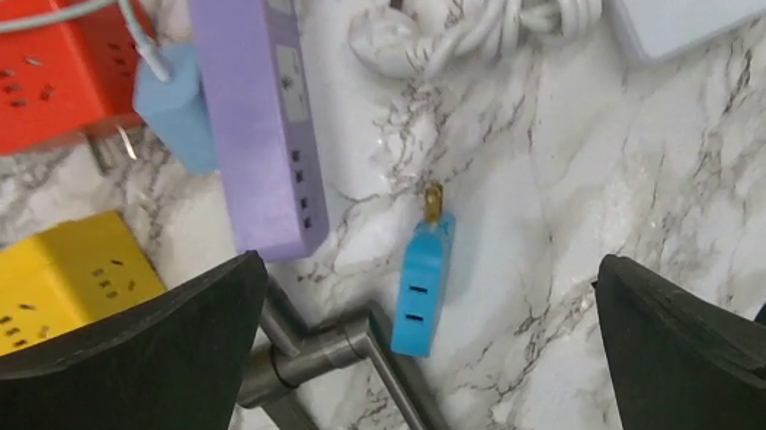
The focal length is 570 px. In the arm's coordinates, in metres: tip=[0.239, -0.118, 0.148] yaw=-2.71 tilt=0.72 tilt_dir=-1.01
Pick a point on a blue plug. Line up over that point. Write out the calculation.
Blue plug: at (426, 262)
Going straight down, the gripper lands at: (476, 192)
Gap right in the image: about -0.015 m
Gap up in the image: about -0.020 m
Image right, in the arm's axes = (cos(yaw), sin(yaw)) = (cos(-2.71), sin(-2.71)) = (-0.908, -0.418)
Image up, in the arm's axes = (-sin(yaw), cos(yaw)) = (0.418, -0.908)
Move = gap right * image right + gap up * image up = -0.015 * (-0.908, -0.418) + (-0.020) * (0.418, -0.908) = (0.005, 0.024) m
Target = tip + move = (0.239, -0.118) + (0.005, 0.024) = (0.244, -0.094) m
Distance to move = sqrt(0.005^2 + 0.024^2) = 0.025 m
Lined up before the move (within 0.02 m)? 0.025 >= 0.02, so no
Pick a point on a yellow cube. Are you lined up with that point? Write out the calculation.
Yellow cube: at (80, 272)
Going straight down, the gripper lands at: (476, 192)
Gap right in the image: about -0.183 m
Gap up in the image: about -0.034 m
Image right, in the arm's axes = (cos(yaw), sin(yaw)) = (cos(-2.71), sin(-2.71)) = (-0.908, -0.418)
Image up, in the arm's axes = (-sin(yaw), cos(yaw)) = (0.418, -0.908)
Move = gap right * image right + gap up * image up = -0.183 * (-0.908, -0.418) + (-0.034) * (0.418, -0.908) = (0.152, 0.107) m
Target = tip + move = (0.239, -0.118) + (0.152, 0.107) = (0.391, -0.011) m
Distance to move = sqrt(0.152^2 + 0.107^2) = 0.186 m
Lined up (within 0.02 m)? 0.186 >= 0.02, so no
